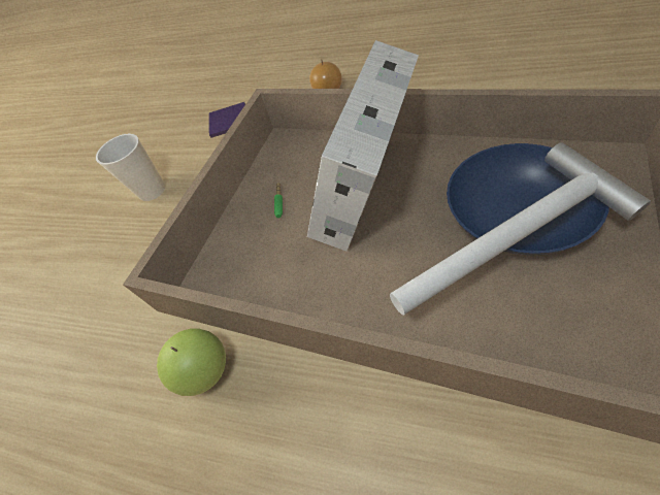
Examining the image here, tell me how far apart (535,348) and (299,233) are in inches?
12.72

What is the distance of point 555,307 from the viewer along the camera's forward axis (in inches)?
15.98

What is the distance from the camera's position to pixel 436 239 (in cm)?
48.6

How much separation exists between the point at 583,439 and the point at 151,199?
67.8cm

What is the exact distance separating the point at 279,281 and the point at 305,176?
19.4cm

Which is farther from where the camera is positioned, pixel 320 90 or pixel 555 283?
pixel 320 90

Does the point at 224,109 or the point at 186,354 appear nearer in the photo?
the point at 186,354

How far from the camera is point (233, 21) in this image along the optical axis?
40.61 inches

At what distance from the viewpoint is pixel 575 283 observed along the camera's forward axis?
16.41 inches

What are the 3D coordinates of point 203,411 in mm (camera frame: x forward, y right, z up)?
(422, -142, -185)

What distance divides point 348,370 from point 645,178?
0.445 m

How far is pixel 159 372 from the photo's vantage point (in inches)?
15.69

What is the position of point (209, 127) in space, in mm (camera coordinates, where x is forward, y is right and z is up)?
(738, -237, 237)

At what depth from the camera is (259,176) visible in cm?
62.9

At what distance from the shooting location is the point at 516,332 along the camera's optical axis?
399mm

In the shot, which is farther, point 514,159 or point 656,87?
point 656,87

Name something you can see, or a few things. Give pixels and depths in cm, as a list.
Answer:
- bowl [514, 189]: 50.2 cm
- box [359, 144]: 38.3 cm
- hammer [525, 224]: 38.8 cm
- tile [224, 119]: 74.4 cm

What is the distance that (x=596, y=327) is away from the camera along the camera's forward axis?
0.386 m
